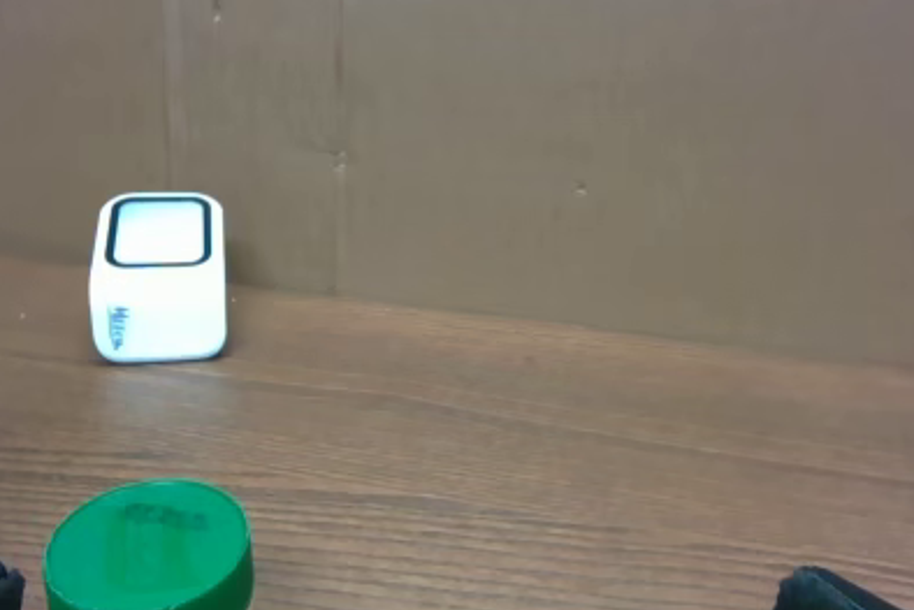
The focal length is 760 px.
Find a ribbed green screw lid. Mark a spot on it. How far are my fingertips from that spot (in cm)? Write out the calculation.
Where the fingertips would meet: at (413, 602), depth ≈ 9.5 cm
Ribbed green screw lid: at (151, 546), depth ≈ 24.7 cm
Ahead = object depth - fingertip depth = 24.7 - 9.5 = 15.2 cm
Right of the fingertips ≈ -8.6 cm
Down from the fingertips ≈ 3.8 cm
Distance = √(ahead² + right² + down²) = √(15.2² + (-8.6)² + 3.8²) = 17.9 cm
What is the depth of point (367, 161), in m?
0.61
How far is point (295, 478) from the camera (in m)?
0.42
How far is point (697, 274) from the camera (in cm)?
59.6
